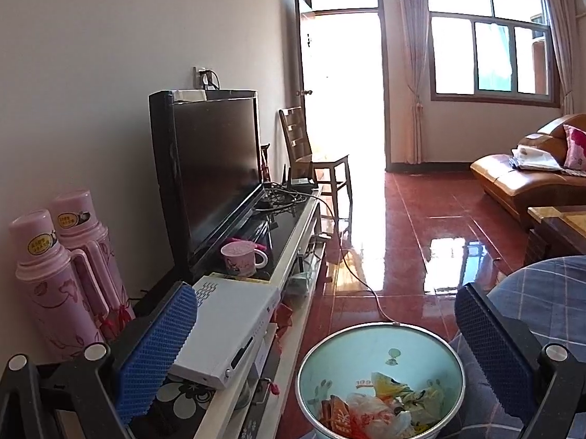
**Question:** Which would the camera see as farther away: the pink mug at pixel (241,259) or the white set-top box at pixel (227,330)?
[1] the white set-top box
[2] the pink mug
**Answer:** 2

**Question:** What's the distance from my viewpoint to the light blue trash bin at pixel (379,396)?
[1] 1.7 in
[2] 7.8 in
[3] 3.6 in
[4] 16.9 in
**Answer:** 4

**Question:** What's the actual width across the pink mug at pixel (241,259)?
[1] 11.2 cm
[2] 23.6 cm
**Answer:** 1

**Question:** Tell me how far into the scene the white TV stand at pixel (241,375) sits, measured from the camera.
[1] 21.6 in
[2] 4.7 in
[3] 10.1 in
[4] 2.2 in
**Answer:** 1

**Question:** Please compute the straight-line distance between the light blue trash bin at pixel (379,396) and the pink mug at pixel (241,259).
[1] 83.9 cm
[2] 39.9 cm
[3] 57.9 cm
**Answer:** 3

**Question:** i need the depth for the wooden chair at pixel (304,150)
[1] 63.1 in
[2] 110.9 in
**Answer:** 2

